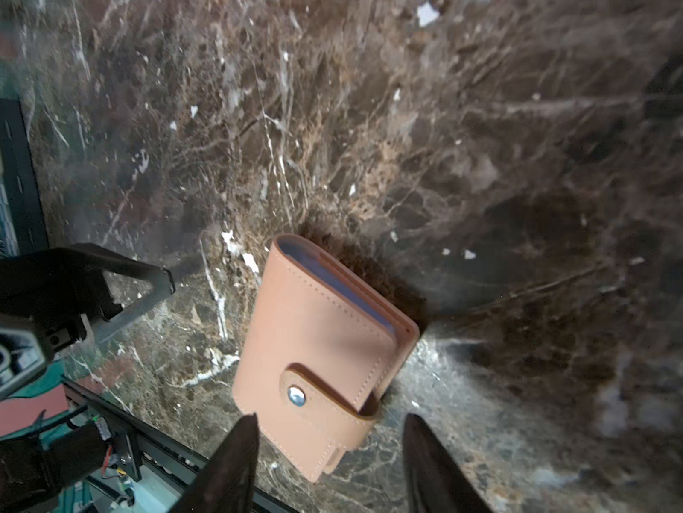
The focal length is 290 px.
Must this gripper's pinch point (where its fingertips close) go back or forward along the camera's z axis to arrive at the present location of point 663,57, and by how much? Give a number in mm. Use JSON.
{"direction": "back", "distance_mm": 18}

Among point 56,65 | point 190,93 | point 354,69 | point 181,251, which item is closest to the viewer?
point 354,69

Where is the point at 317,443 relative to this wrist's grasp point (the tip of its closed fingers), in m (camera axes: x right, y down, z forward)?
(-0.008, 0.034, 0.047)

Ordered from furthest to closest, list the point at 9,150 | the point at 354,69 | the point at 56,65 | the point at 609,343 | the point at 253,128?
the point at 9,150, the point at 56,65, the point at 253,128, the point at 354,69, the point at 609,343

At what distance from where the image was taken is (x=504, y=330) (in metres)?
0.10

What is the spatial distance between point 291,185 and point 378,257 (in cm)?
5.8

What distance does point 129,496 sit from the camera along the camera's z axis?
1.299 feet

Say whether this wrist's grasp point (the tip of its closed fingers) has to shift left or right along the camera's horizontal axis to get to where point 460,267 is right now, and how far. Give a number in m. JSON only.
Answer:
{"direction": "right", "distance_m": 0.048}

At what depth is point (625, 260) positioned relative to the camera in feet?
0.28

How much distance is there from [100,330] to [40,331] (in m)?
0.10

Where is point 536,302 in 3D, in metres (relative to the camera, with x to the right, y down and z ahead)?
(0.064, 0.014, 0.098)

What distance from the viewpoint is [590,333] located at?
91 millimetres

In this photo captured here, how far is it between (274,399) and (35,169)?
569mm

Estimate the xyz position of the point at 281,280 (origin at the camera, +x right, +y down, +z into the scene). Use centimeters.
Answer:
(-2.7, 1.0, 12.7)

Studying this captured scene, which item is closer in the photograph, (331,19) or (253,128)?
(331,19)

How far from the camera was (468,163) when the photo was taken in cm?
10.3

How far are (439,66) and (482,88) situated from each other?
0.056 feet

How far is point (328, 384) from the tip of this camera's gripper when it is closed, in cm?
3.2

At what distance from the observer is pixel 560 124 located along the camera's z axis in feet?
0.29

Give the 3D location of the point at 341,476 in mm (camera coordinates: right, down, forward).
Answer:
(0, 115, 159)

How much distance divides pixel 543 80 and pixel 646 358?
8.0cm

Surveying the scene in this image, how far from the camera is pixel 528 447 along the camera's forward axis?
10.5 cm

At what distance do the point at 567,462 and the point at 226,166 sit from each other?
0.20 metres

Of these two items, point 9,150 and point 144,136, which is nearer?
point 144,136

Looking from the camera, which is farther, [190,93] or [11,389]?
[190,93]

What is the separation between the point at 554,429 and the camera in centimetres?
10.0

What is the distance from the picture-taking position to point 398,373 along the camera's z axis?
13.0 cm
